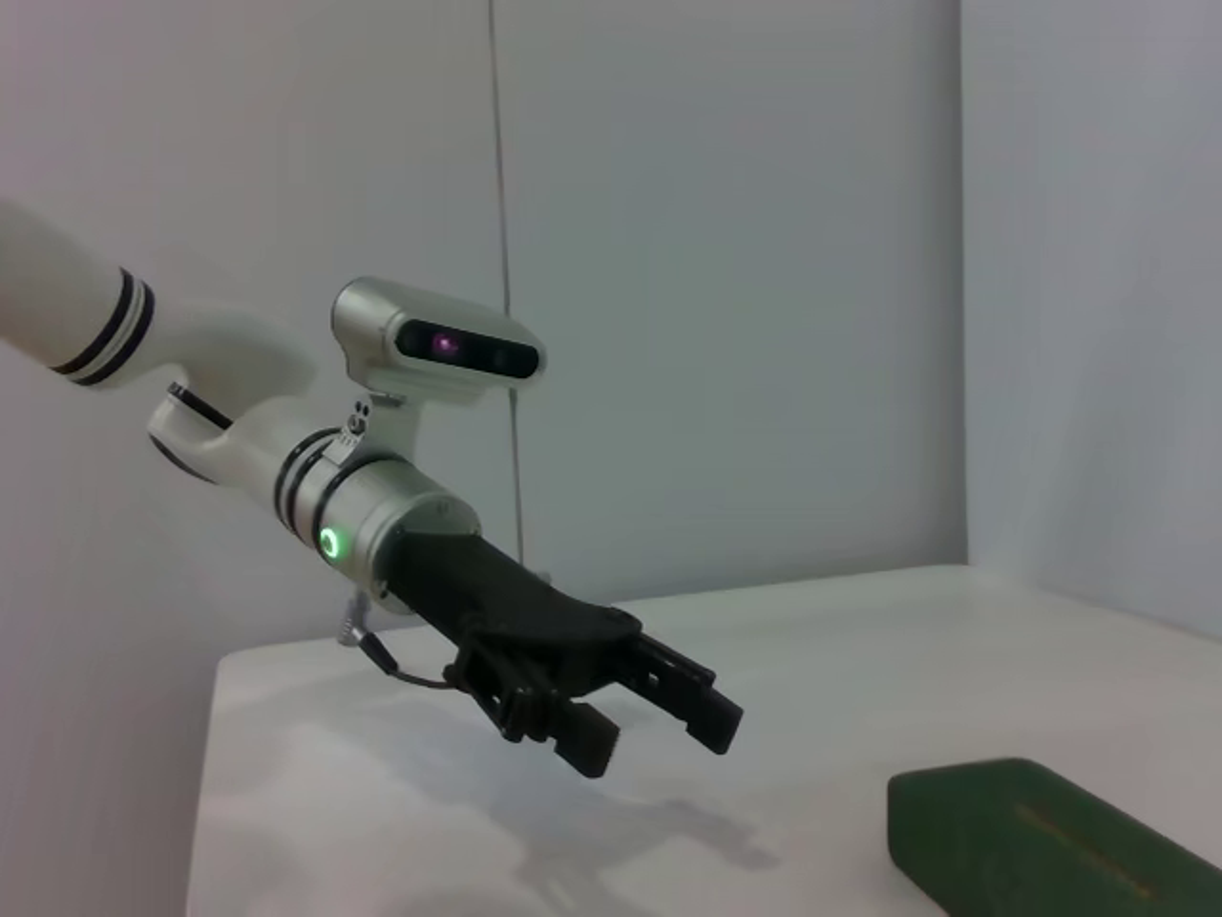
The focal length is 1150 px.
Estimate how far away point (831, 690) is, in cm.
67.6
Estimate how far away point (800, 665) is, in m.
0.723
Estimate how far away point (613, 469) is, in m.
0.889
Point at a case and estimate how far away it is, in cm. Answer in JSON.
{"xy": [1051, 849], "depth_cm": 38.7}
